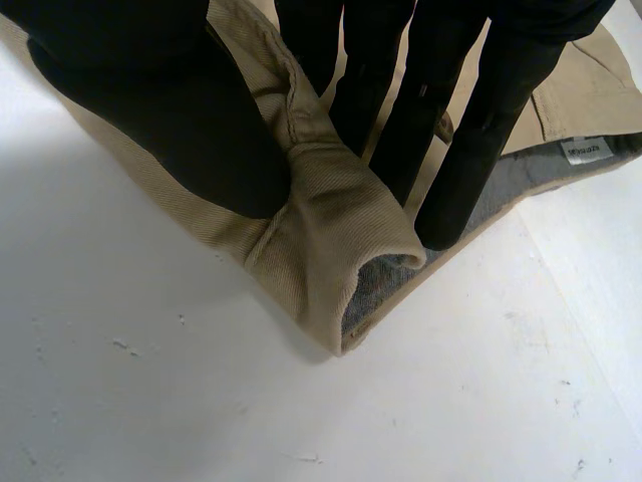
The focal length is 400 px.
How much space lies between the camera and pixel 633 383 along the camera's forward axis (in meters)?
0.217

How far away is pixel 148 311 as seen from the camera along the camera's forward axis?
4.33 inches

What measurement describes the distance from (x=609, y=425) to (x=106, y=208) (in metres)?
0.244

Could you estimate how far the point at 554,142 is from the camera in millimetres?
260

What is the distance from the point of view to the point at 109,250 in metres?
0.110

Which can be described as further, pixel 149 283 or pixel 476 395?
pixel 476 395

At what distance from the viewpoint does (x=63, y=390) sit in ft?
0.316

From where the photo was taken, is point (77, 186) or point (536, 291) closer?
point (77, 186)

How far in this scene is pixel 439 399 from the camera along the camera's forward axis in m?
0.148

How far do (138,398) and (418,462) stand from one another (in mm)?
94

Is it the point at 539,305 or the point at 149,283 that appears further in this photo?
the point at 539,305

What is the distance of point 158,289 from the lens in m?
0.113

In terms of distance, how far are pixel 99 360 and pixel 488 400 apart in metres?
0.143

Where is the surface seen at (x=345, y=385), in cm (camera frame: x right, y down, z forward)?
(0.9, 4.9, 13.1)

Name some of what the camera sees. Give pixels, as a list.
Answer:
- tan cloth (331,231)

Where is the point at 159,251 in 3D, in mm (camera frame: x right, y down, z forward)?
(-46, 4, 116)

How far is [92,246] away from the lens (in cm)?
10.8
